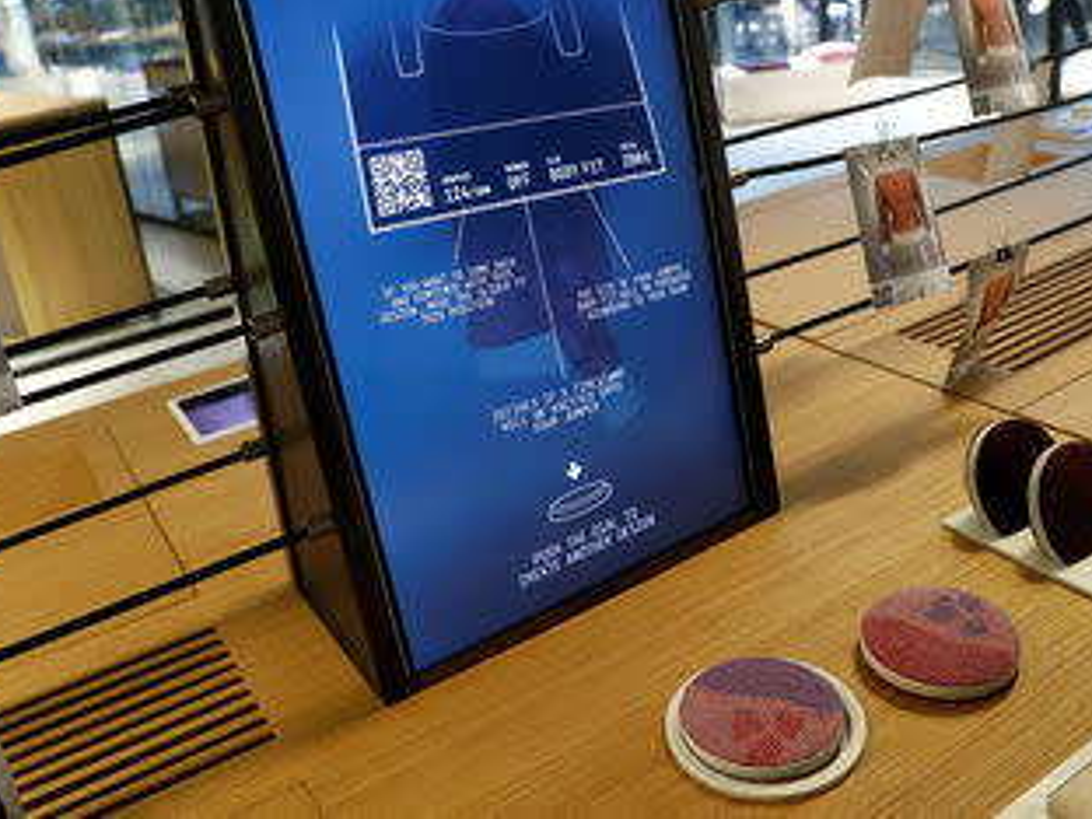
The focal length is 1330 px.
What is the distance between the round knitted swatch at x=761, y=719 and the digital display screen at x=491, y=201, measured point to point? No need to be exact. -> Approximately 355 mm
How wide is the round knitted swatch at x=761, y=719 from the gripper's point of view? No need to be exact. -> Approximately 95 mm
